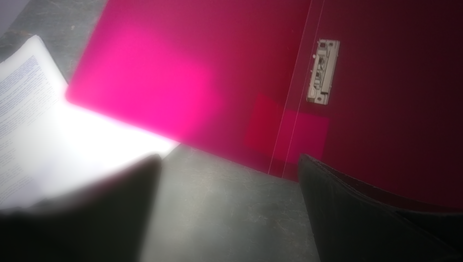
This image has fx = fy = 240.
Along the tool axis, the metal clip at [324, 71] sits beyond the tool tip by 7.5 inches.
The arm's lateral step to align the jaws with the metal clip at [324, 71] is 5.2 inches right.
